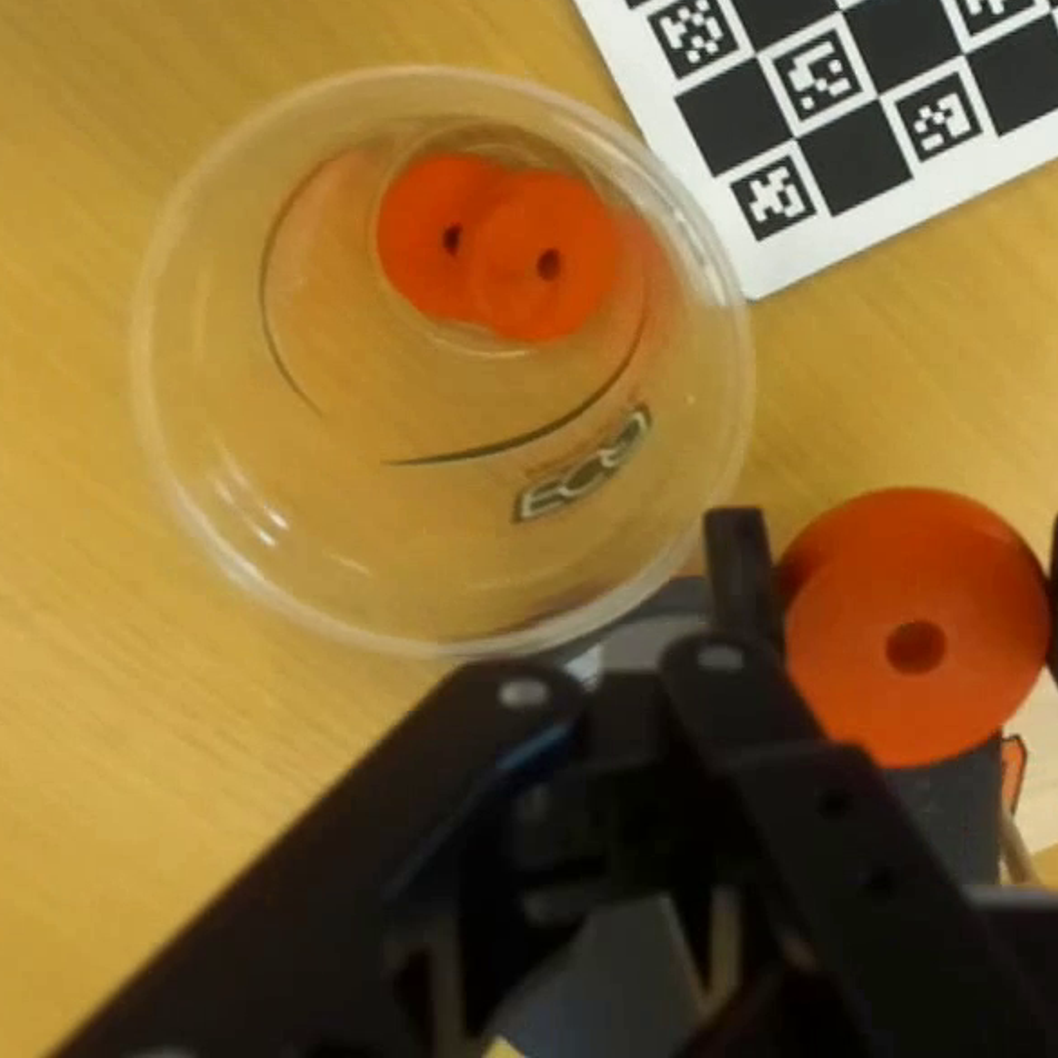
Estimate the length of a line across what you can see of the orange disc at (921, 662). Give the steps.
Actual size ≈ 3.7 cm
Endpoints: (903, 486), (932, 763)
Apparent size = √((932 − 903)² + (763 − 486)²) = 279 px
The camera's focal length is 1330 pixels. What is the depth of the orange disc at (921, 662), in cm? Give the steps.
Distance from the camera = focal length × actual size ÷ apparent size = 1330 × 3.7 ÷ 279 = 17.6 cm
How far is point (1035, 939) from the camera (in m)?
0.092
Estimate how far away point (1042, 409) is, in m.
0.328
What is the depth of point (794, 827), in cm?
9.4
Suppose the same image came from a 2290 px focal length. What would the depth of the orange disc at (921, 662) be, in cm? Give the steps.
Distance from the camera = focal length × actual size ÷ apparent size = 2290 × 3.7 ÷ 279 = 30.4 cm
